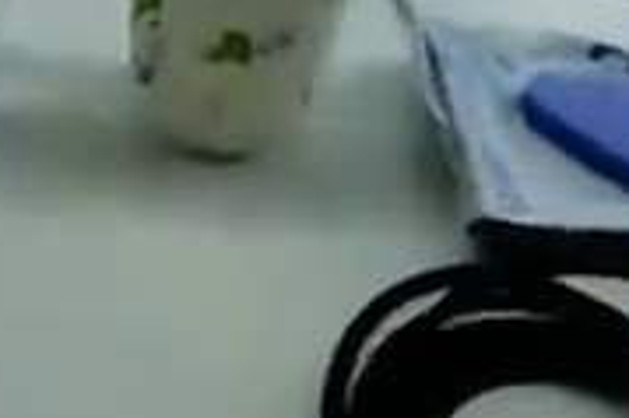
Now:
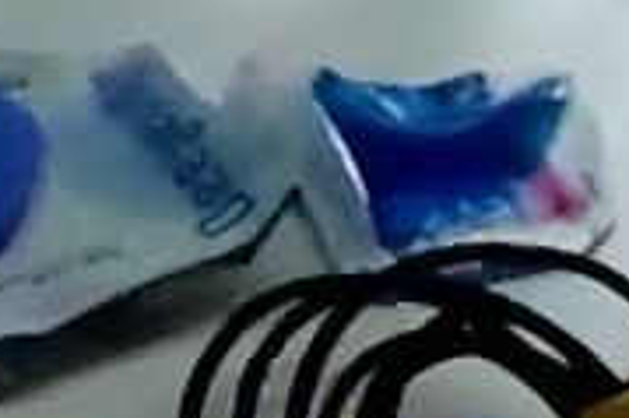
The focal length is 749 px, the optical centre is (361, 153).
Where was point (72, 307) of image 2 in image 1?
out of view
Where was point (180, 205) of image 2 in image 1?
out of view
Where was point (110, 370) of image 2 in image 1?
out of view
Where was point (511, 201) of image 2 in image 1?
out of view
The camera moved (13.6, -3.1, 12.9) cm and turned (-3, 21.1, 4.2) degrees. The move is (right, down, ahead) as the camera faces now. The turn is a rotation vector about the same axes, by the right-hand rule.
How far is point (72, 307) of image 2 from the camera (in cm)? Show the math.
Match in image 1: out of view, so can't triangulate
Estimated depth ~ 14.6 cm
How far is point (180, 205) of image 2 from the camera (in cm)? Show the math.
Match in image 1: out of view, so can't triangulate
Estimated depth ~ 18.6 cm
